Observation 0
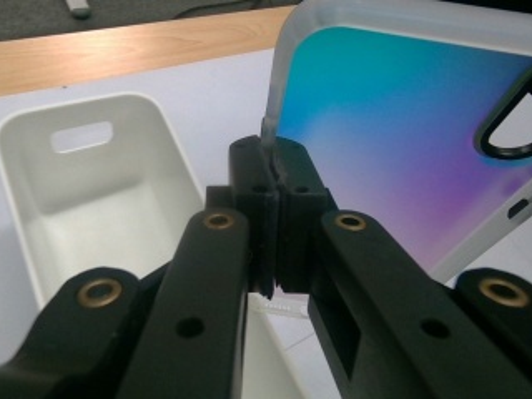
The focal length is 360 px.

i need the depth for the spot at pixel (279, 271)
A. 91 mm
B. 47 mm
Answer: A
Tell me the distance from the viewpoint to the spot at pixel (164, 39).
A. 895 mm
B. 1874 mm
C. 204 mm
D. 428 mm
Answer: D
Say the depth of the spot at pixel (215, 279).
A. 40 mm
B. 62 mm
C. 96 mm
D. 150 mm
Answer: B
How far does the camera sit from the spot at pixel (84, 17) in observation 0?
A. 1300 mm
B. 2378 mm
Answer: A
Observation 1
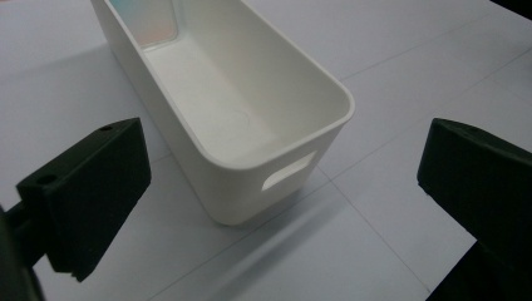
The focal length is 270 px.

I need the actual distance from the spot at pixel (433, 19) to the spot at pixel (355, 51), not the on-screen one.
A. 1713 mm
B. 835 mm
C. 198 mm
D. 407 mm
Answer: C
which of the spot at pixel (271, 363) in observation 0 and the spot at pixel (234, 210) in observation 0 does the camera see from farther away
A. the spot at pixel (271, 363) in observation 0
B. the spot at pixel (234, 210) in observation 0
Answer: A
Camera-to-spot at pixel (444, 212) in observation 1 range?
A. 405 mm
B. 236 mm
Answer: B
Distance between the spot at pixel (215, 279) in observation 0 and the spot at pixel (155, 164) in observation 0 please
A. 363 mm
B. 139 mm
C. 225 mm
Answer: C
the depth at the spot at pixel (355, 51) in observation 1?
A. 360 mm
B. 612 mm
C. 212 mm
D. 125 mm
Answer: A
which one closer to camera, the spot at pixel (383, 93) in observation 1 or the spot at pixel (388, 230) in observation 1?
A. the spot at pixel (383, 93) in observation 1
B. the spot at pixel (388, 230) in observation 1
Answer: B
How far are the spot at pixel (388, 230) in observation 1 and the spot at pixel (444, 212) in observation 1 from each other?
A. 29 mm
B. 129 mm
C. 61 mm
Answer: C
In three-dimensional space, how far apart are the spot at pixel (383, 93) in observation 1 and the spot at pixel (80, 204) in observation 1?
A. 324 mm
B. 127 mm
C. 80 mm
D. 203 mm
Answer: A
